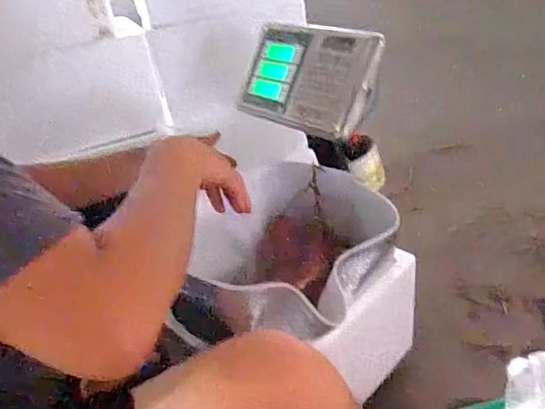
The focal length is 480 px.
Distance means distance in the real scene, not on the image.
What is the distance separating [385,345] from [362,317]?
9.7cm

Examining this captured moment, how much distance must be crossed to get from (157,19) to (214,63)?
154mm

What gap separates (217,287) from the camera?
0.603 m

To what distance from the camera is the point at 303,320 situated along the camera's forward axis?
2.082ft

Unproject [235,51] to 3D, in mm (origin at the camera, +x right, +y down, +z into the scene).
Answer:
(-85, -355, 1131)

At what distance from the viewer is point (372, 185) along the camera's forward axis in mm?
879

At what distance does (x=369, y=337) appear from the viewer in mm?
772

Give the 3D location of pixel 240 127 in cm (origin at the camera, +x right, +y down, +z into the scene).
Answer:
(-7.7, -18.9, 119.4)

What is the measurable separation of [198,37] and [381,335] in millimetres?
751

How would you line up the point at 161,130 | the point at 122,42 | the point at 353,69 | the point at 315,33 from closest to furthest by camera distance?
the point at 353,69, the point at 315,33, the point at 122,42, the point at 161,130

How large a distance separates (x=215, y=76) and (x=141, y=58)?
17.0cm

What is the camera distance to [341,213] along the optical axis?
0.847 m

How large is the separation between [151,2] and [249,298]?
0.728m

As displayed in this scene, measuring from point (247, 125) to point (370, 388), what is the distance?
67.5 cm

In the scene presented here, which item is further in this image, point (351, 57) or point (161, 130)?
point (161, 130)

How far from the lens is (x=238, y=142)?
120.5 cm

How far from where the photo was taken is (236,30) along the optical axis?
1109 millimetres

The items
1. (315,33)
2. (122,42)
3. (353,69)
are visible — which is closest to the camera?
(353,69)

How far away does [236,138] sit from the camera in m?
1.204

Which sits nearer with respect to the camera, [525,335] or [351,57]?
[351,57]

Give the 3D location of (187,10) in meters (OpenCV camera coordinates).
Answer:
(-0.184, -0.423, 1.069)

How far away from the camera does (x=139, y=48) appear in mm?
1067

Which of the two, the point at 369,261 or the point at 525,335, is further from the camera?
the point at 525,335
